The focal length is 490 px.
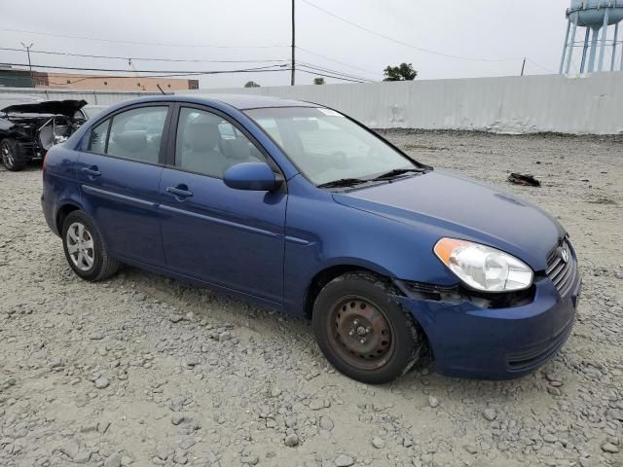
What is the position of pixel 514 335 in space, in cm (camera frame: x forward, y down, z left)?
(239, 50, -99)

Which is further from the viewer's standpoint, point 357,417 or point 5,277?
point 5,277

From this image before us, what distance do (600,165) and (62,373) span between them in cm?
1165

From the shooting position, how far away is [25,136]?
10266 mm

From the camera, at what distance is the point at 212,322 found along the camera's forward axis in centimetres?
359

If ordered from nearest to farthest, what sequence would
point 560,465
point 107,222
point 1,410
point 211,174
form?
point 560,465 → point 1,410 → point 211,174 → point 107,222

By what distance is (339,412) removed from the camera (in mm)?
2631

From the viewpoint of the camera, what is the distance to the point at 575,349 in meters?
3.19

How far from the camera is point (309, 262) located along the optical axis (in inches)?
112

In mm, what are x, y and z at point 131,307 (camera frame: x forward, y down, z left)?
(3844, 585, 1410)

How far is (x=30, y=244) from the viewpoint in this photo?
214 inches

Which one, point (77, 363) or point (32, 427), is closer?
point (32, 427)

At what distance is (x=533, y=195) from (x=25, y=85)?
5451 centimetres

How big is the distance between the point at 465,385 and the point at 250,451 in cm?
130

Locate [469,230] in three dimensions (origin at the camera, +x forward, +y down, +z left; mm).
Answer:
(2578, -18, -833)

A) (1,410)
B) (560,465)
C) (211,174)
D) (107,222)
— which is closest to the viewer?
(560,465)

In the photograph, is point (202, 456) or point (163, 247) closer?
point (202, 456)

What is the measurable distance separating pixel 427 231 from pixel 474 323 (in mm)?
518

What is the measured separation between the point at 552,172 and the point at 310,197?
8880 mm

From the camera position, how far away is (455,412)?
8.65ft

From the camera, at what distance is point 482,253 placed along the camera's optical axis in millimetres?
2467

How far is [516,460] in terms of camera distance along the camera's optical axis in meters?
2.29

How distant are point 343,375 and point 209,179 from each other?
5.02 feet
